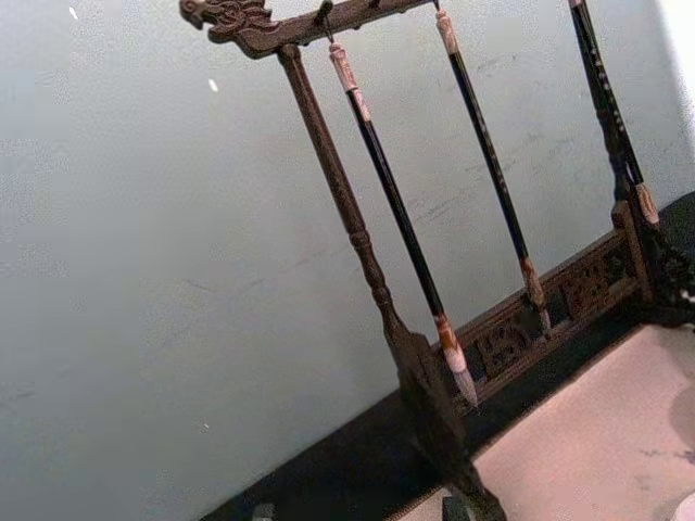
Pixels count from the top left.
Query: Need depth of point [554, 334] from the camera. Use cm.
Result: Maybe 30.6cm.
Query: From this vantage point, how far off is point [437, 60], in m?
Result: 0.428m.
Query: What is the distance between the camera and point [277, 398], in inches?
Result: Point [277, 398] sits about 16.8in away.
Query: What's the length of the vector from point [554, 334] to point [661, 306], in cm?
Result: Around 9.8cm.
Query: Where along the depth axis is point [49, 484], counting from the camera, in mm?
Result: The camera is 368mm from point [49, 484].
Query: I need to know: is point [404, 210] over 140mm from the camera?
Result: Yep.
